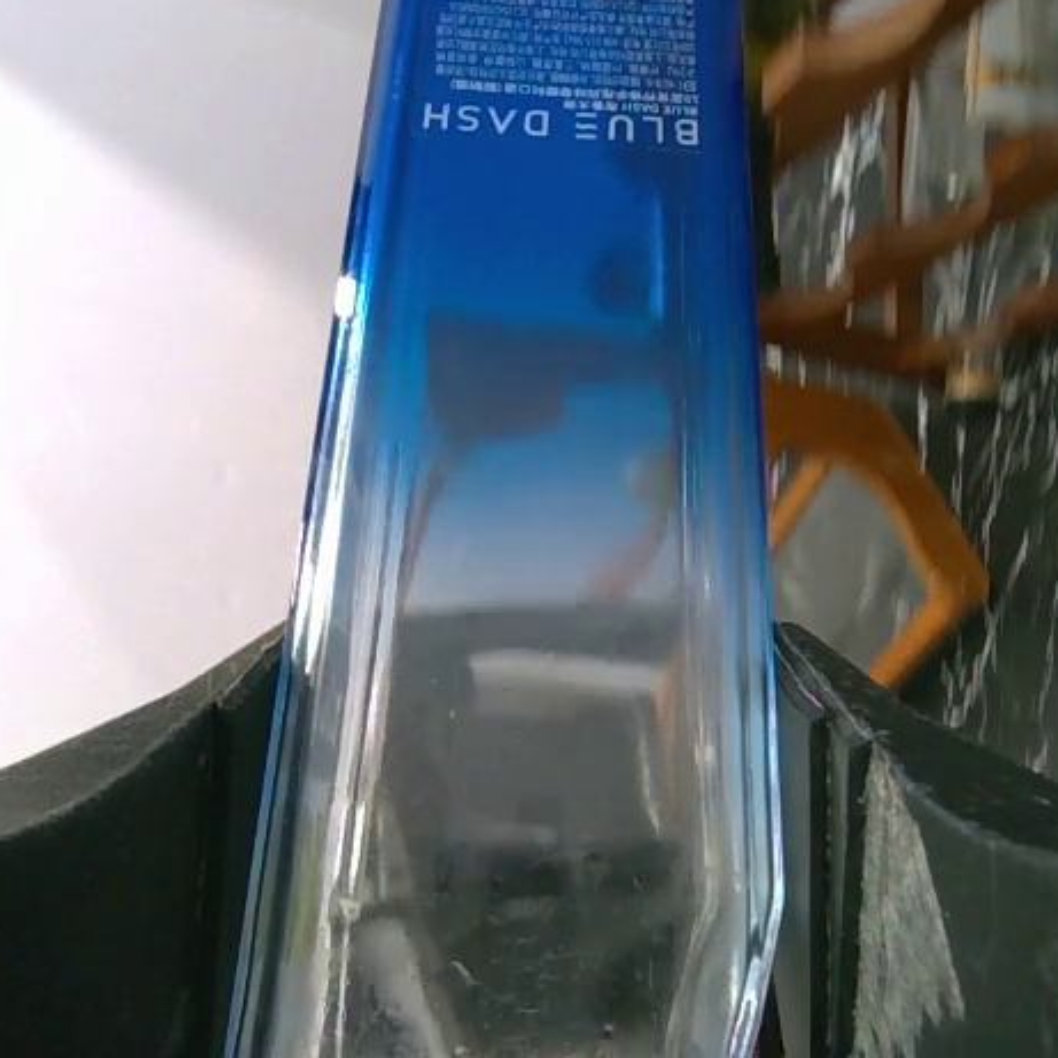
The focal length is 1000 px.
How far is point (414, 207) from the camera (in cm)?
14.0
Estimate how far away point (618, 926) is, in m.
0.112
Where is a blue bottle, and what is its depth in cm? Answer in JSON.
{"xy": [517, 891], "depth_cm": 11.2}
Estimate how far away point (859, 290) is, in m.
0.524
